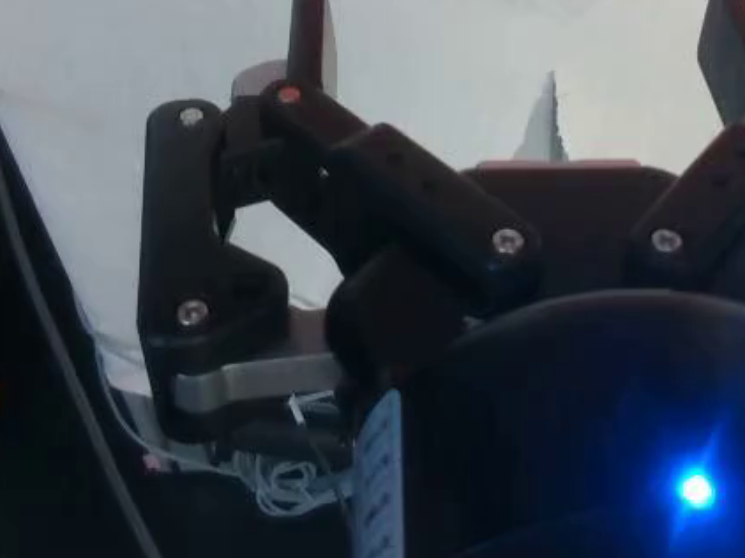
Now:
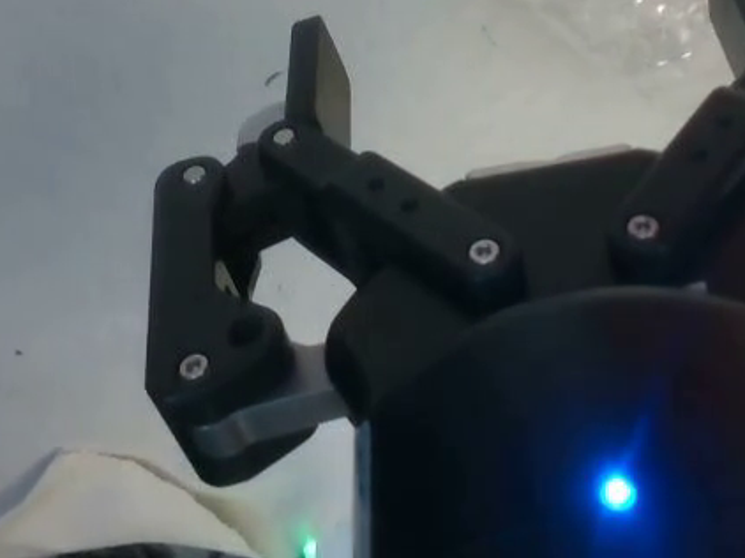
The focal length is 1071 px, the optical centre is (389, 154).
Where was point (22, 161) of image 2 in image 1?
[184, 92]
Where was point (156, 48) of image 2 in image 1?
[245, 14]
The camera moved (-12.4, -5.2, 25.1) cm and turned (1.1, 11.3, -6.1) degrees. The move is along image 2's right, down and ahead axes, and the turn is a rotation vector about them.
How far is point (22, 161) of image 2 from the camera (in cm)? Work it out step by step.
Same point in image 1: (184, 92)
Lens distortion: small
With the camera's turn undone = (184, 92) rotated by (-1.1, -11.3, 6.1) degrees = (-39, 75)
Parallax in y = 75 - 161 = -86 px
Pixels from centre = 75 - 154 = -79 px
Depth = (focal length × move down - pixels from centre × move ahead) / parallax = (1071 × (-5.2) - (-79) × 25.1) / (-86) = (-5569.2 - (-1982.9)) / (-86) = -3586.3 / (-86) = 41.7 cm
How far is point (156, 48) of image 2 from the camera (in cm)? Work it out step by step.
Same point in image 1: (245, 14)
Lens distortion: small
With the camera's turn undone = (245, 14) rotated by (-1.1, -11.3, 6.1) degrees = (38, 2)
Parallax in x = 38 - 156 = -118 px
Pixels from centre = 38 - 389 = -351 px
Depth = (focal length × move right - pixels from centre × move ahead) / parallax = (1071 × (-12.4) - (-351) × 25.1) / (-118) = (-13280.4 - (-8810.1)) / (-118) = -4470.3 / (-118) = 37.9 cm
